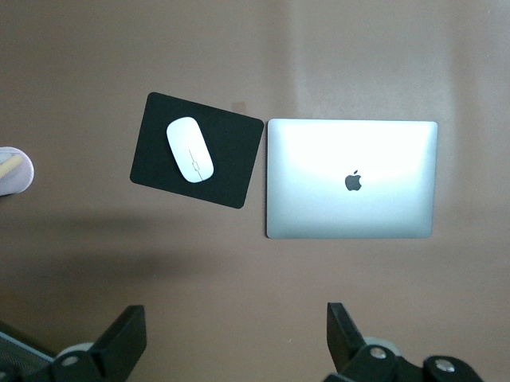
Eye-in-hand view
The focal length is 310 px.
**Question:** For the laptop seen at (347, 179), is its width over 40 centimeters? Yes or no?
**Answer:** no

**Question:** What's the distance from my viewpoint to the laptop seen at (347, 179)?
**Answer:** 55 centimeters or so.

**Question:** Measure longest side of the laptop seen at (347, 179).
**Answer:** That's around 30 centimeters.

